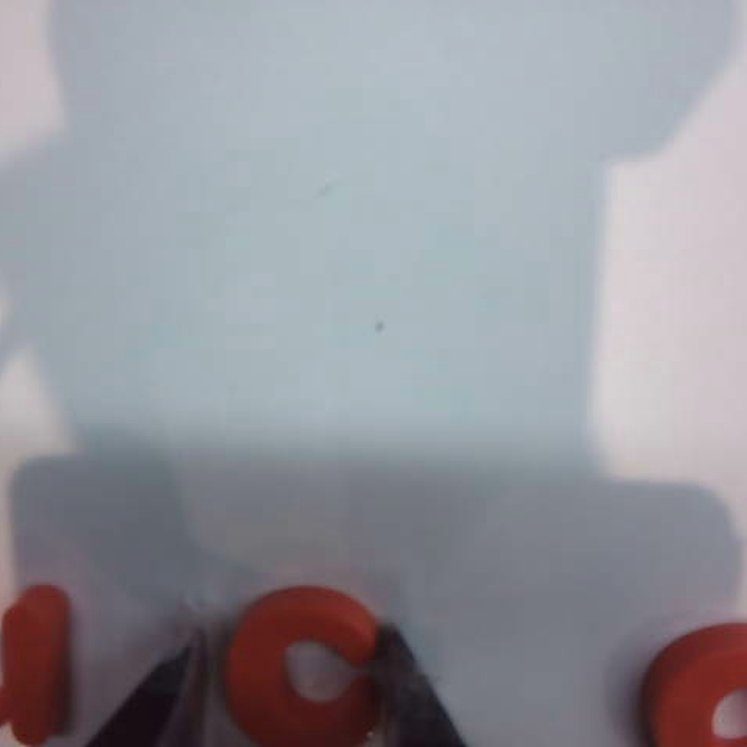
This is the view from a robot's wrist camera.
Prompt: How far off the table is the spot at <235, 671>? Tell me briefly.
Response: It's 0.000 m up.

